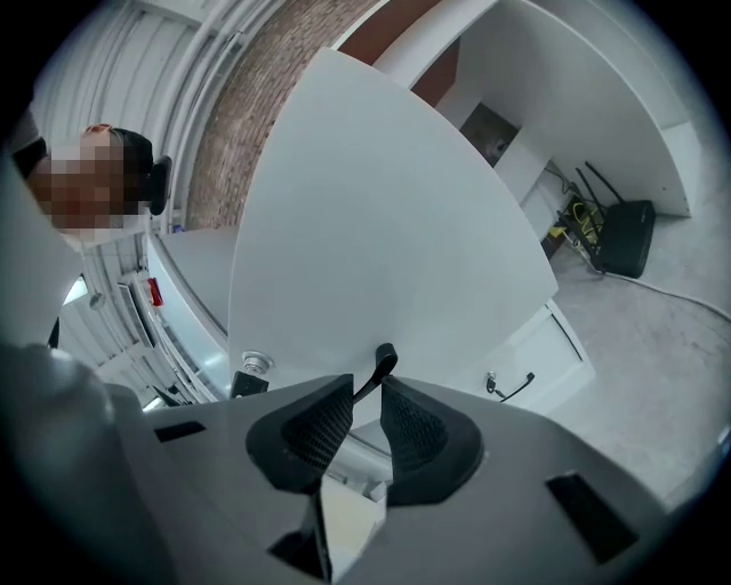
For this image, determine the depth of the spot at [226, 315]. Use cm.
51.0
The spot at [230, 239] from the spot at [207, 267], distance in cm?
30.8
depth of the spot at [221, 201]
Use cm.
98.7
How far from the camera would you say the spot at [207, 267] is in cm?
58.8
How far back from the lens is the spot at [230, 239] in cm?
81.2
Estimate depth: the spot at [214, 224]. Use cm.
108.6
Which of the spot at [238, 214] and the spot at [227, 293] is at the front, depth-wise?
spot at [227, 293]
